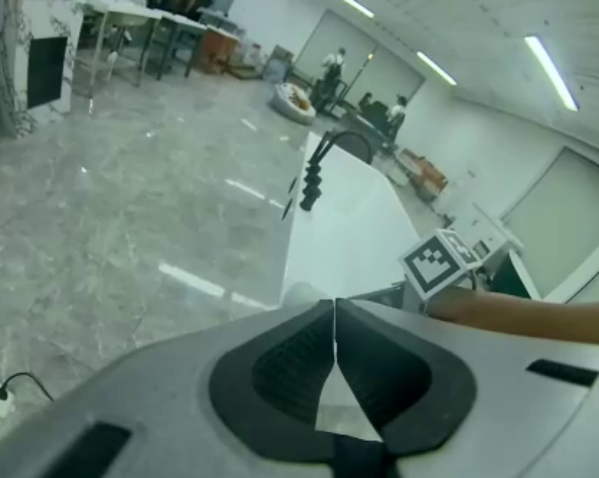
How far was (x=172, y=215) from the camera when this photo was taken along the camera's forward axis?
3.730 ft

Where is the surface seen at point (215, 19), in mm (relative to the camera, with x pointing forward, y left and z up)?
(3330, 2124, 4787)

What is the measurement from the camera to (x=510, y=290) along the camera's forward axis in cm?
200.5

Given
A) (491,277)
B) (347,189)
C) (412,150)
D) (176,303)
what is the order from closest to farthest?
(176,303) < (347,189) < (491,277) < (412,150)

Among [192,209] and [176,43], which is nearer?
[192,209]

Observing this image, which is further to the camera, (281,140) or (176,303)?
(281,140)

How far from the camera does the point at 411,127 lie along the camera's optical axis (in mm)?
4691

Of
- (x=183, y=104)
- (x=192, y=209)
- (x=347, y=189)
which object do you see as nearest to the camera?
(x=192, y=209)

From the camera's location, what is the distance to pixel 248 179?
1.684 m

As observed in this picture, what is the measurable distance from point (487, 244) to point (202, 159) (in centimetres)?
368.5

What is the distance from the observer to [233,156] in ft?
5.865

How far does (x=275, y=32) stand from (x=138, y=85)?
3962 mm

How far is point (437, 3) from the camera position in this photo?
159.9 centimetres

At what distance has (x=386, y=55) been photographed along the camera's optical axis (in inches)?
145.22

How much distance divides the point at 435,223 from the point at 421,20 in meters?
3.772

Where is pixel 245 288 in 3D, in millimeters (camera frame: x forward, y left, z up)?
(1098, 267, -249)

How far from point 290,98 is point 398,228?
310.0 centimetres

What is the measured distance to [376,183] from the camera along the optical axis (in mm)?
1608

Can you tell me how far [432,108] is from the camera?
4255 millimetres

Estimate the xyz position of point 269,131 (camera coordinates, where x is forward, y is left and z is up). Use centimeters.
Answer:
(251.8, 39.6, 132.2)

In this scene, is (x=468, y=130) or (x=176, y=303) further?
(x=468, y=130)

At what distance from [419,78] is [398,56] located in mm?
764

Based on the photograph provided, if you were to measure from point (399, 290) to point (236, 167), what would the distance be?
66.45 inches
